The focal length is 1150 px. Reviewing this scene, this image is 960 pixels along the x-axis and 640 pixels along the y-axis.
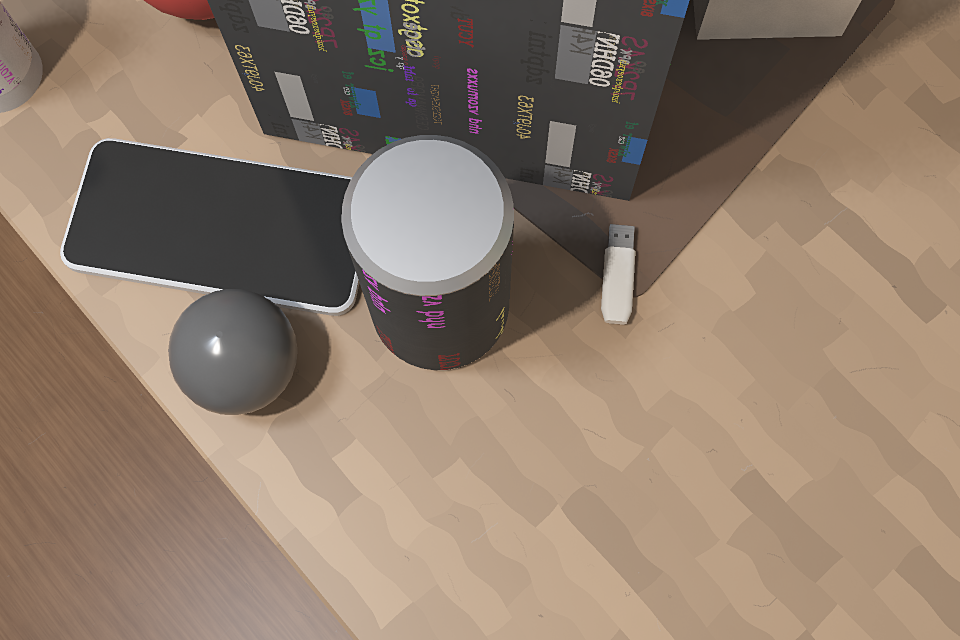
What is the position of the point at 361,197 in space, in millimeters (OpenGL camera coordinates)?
(-45, 47, -437)

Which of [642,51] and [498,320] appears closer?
[642,51]

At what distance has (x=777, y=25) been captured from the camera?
1.895 feet

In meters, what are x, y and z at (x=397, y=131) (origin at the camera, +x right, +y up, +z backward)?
(-0.039, 0.089, -0.541)

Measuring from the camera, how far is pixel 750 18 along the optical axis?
0.57 metres

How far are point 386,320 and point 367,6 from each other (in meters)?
0.13

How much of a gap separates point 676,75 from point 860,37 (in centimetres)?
9.8

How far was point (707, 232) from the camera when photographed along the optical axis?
562 millimetres

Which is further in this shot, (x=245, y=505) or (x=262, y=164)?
(x=262, y=164)

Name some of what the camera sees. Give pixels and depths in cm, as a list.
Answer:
- ball [232, 352]: 48.9 cm
- phone [212, 226]: 55.6 cm

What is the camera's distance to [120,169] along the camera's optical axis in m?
0.56

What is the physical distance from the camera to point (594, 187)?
0.56 metres

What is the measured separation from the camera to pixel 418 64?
0.47 metres

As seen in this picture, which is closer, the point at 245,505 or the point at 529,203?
the point at 245,505

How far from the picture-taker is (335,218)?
0.56 m

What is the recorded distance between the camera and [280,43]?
48.2 centimetres

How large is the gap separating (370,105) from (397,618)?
0.755 ft

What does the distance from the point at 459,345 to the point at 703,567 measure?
149 mm
